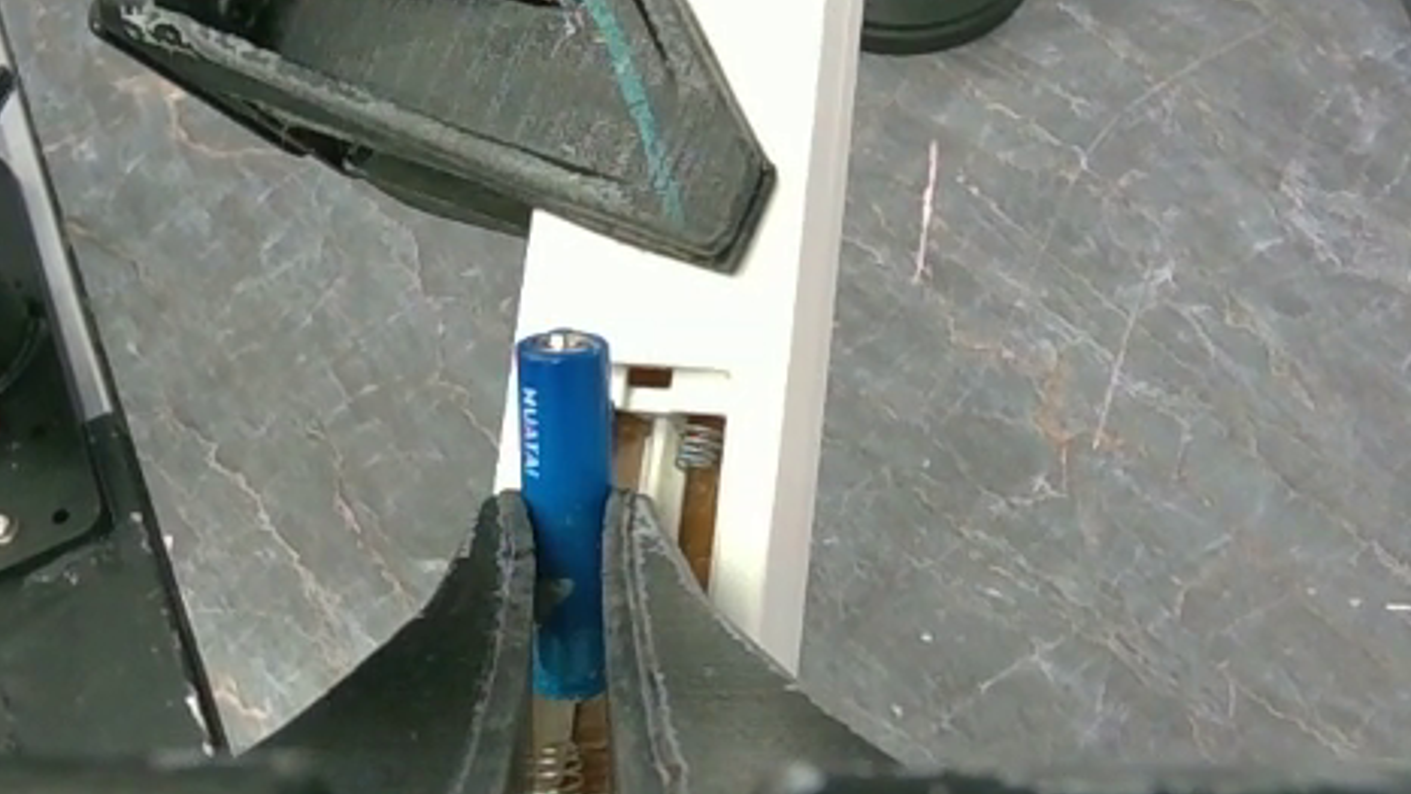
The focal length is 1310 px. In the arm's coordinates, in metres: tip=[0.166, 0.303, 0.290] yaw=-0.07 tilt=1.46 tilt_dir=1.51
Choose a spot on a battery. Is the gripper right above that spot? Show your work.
Battery: pixel (561, 359)
Going straight down, the gripper lands at: (575, 520)
Gap right in the picture ≈ 0.000 m
Gap up in the picture ≈ 0.009 m
Picture right, in the arm's axes = (cos(yaw), sin(yaw)) = (cos(-0.07), sin(-0.07)) = (0.998, -0.070)
Picture up, in the arm's axes = (-sin(yaw), cos(yaw)) = (0.070, 0.998)
Move = gap right × picture right + gap up × picture up = 0.000 × (0.998, -0.070) + 0.009 × (0.070, 0.998) = (0.001, 0.009) m
Target = tip + move = (0.166, 0.303) + (0.001, 0.009) = (0.167, 0.312) m
Length of the move = √(0.001² + 0.009²) = 0.009 m
Lined up (within 0.02 m)? 0.009 < 0.02, so yes
